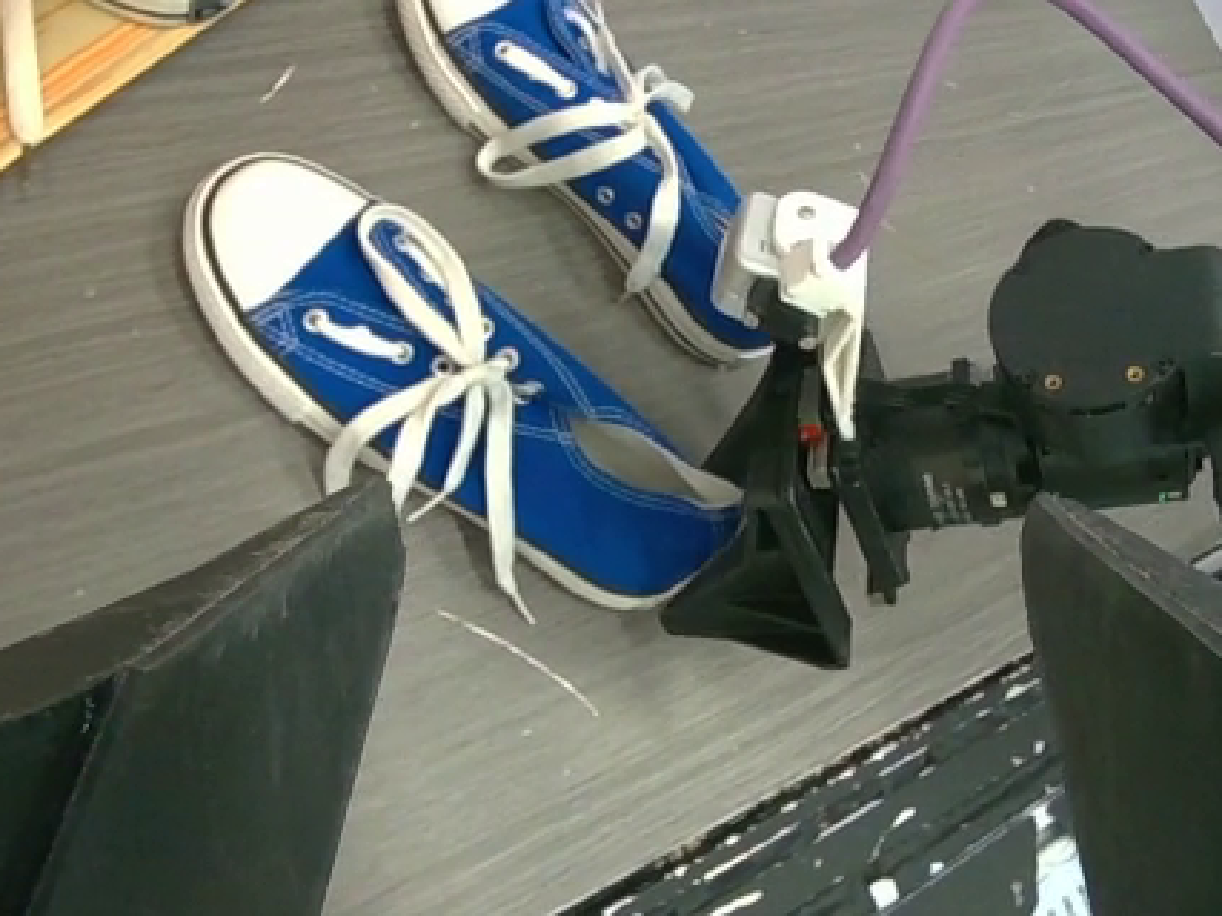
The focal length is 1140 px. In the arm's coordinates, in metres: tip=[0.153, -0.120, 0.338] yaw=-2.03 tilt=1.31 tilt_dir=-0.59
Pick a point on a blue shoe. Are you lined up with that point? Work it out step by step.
Blue shoe: pixel (339, 304)
Going straight down, the gripper lands at: (339, 734)
Error right in the picture ≈ -0.027 m
Error up in the picture ≈ 0.156 m
Picture right, in the arm's axes = (cos(yaw), sin(yaw)) = (cos(-2.03), sin(-2.03)) = (-0.443, -0.896)
Picture up, in the arm's axes = (-sin(yaw), cos(yaw)) = (0.896, -0.443)
Move = error right × picture right + error up × picture up = -0.027 × (-0.443, -0.896) + 0.156 × (0.896, -0.443) = (0.152, -0.045) m
Target = tip + move = (0.153, -0.120) + (0.152, -0.045) = (0.305, -0.165) m
Distance to move = √(0.152² + (-0.045)²) = 0.159 m
Lined up (within 0.02 m)? 0.159 ≥ 0.02, so no
